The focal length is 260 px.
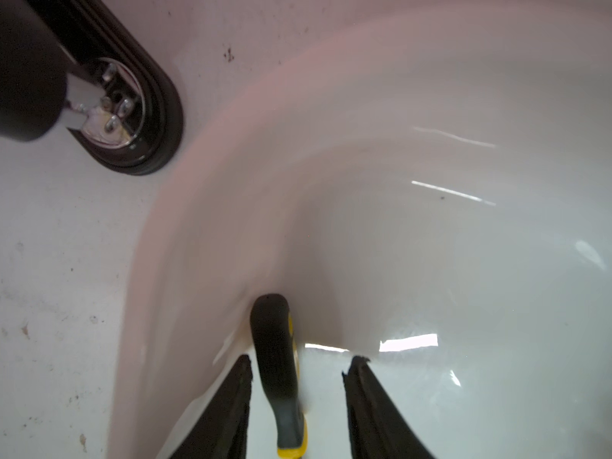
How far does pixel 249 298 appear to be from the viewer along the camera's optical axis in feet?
0.360

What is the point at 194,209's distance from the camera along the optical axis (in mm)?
105

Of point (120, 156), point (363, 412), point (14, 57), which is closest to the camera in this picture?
point (14, 57)

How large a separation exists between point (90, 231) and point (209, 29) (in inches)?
3.71

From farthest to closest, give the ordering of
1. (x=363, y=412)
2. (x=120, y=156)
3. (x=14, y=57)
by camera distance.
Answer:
(x=120, y=156), (x=363, y=412), (x=14, y=57)

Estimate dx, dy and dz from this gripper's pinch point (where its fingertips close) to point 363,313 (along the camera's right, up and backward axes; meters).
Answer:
(0.026, 0.017, -0.012)

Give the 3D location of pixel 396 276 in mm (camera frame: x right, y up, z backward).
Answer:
(36, -17, -103)

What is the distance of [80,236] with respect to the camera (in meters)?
0.112

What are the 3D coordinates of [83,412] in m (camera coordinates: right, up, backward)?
(-0.117, -0.090, -0.132)

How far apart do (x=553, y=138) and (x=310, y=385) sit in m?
0.128

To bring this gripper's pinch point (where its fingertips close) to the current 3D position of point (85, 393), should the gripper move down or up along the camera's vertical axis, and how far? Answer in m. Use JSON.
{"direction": "down", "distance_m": 0.030}

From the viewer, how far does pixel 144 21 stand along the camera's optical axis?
0.093 m

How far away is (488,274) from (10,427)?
9.92 inches

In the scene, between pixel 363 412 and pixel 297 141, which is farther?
pixel 297 141

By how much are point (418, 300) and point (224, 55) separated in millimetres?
115

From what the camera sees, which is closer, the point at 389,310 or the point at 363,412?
the point at 363,412

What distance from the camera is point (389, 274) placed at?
0.103 metres

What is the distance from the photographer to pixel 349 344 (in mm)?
111

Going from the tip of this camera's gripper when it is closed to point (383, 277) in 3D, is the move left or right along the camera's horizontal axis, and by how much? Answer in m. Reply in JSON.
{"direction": "right", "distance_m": 0.034}

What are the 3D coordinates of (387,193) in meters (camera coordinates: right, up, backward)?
(0.030, 0.012, -0.096)

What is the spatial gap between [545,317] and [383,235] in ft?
0.219

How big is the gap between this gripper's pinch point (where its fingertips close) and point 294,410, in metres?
0.017

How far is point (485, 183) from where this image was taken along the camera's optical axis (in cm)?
9.1

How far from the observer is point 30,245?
11.5 cm

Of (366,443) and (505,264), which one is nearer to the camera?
(366,443)

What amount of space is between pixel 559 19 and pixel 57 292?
0.730 ft

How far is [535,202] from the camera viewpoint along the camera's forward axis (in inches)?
3.53
